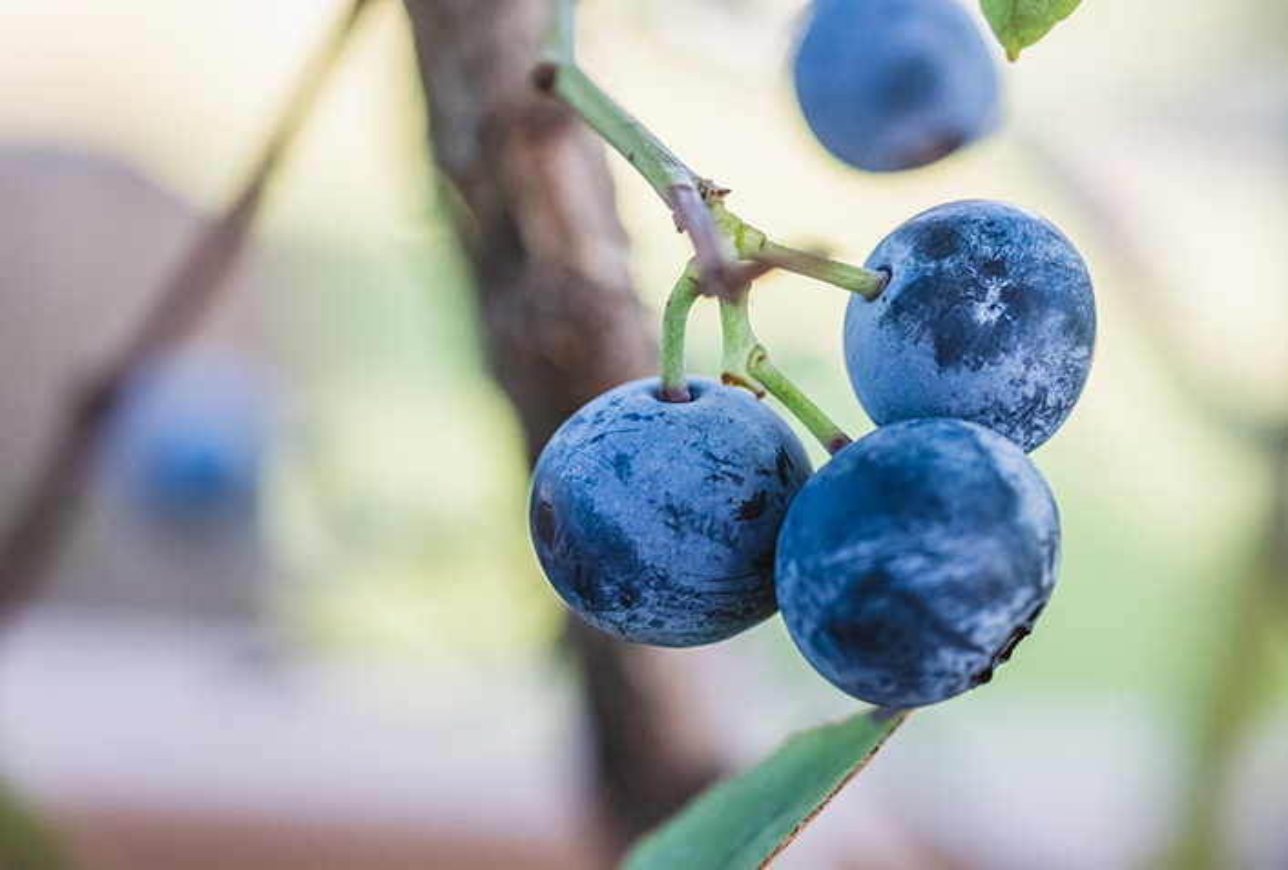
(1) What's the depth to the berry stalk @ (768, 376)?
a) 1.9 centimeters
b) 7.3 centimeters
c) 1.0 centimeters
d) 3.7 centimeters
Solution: b
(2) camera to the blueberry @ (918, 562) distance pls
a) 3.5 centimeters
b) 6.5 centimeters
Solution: b
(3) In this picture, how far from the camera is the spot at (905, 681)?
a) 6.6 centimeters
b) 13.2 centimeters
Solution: a
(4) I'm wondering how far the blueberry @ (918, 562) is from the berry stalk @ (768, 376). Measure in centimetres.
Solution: 1.4 centimeters
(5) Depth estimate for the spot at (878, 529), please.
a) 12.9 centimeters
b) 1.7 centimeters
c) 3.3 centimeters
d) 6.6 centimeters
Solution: d
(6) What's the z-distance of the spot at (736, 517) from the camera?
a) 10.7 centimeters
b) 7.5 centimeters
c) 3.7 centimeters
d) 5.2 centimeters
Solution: b
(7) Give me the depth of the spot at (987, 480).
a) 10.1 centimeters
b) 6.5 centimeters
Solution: b
